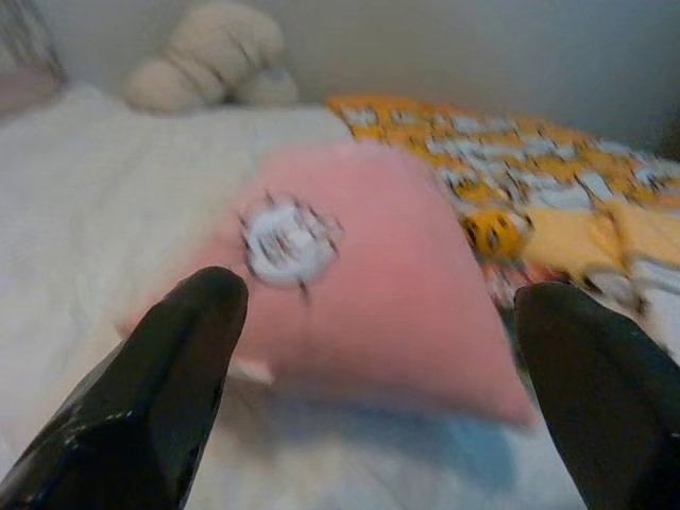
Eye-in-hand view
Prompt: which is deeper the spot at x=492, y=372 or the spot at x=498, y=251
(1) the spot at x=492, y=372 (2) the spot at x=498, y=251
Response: 2

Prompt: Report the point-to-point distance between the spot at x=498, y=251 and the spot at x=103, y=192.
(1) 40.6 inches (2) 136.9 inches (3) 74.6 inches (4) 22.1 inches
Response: 4

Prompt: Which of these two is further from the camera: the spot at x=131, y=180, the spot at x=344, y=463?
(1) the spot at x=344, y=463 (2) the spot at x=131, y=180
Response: 2

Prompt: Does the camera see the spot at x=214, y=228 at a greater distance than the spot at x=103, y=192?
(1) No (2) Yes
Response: 1

